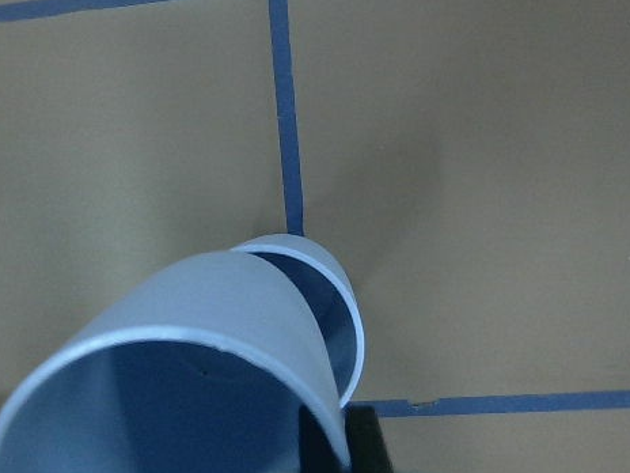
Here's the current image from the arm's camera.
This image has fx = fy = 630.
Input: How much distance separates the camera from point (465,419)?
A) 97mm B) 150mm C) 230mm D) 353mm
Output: D) 353mm
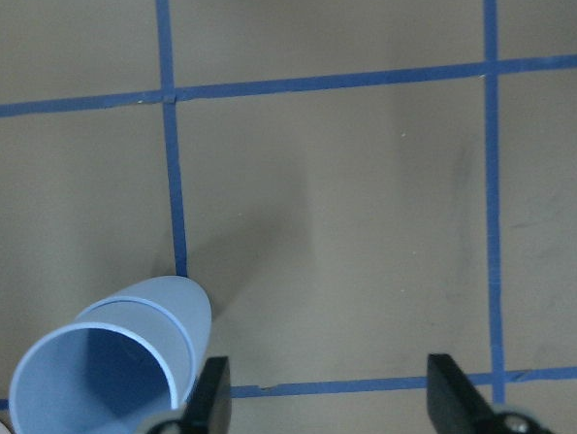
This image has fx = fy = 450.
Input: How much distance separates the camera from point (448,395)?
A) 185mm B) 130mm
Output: B) 130mm
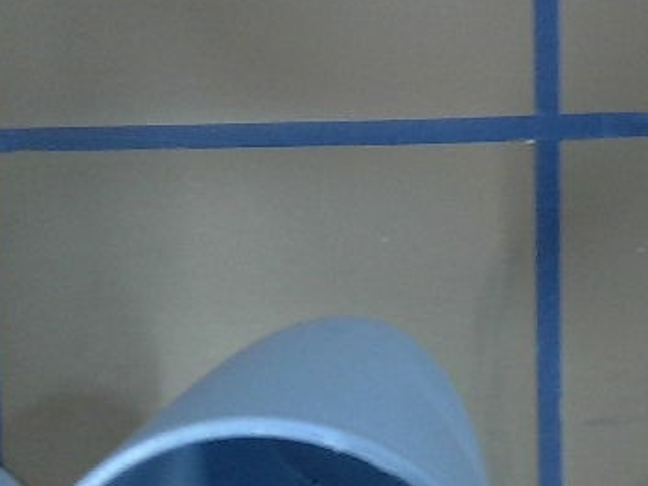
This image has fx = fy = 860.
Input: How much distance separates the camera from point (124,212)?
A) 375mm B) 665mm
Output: A) 375mm
